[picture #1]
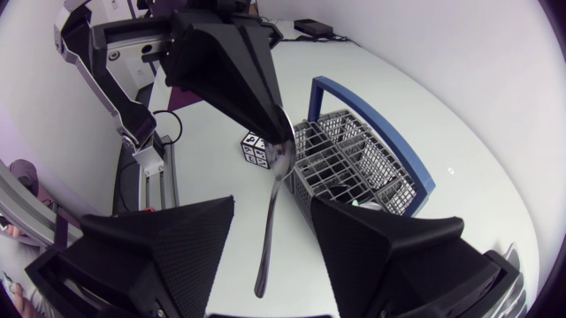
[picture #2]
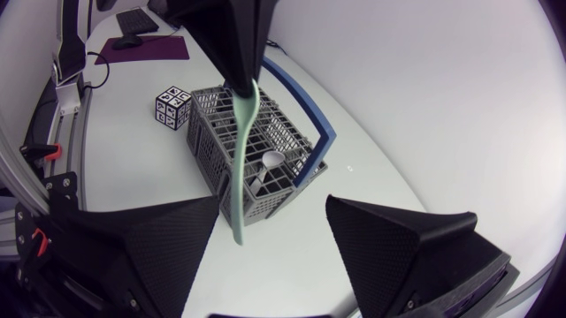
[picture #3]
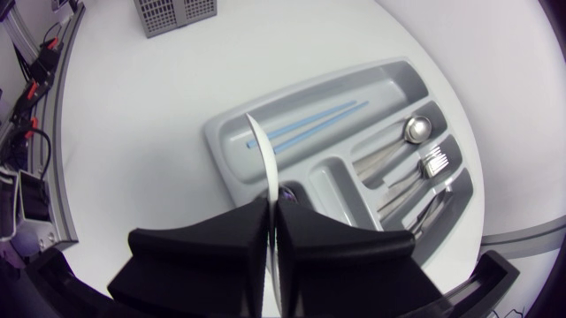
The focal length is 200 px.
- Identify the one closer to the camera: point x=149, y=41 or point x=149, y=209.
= point x=149, y=209
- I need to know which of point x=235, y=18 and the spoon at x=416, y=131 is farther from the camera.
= point x=235, y=18
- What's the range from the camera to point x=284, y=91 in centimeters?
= 22.3
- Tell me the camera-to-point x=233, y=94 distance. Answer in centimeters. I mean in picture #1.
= 11.7
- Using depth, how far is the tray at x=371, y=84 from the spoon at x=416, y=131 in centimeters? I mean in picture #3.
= 11.1
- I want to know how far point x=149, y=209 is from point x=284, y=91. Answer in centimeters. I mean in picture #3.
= 21.2
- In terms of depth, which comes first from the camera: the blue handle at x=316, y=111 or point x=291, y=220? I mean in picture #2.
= blue handle at x=316, y=111
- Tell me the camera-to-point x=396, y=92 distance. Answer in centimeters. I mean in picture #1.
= 57.9
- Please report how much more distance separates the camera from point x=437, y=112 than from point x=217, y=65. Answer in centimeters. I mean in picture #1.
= 38.8
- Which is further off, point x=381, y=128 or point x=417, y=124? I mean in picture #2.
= point x=381, y=128
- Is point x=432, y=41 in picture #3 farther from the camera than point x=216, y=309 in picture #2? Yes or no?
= yes
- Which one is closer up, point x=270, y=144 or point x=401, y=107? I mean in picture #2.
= point x=270, y=144
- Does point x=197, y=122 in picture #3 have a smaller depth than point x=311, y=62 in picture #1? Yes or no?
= yes
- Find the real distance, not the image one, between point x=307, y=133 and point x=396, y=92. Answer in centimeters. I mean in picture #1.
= 47.6
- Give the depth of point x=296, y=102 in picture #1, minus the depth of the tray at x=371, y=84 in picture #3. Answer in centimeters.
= 26.5
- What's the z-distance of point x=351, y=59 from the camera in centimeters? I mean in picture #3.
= 32.5
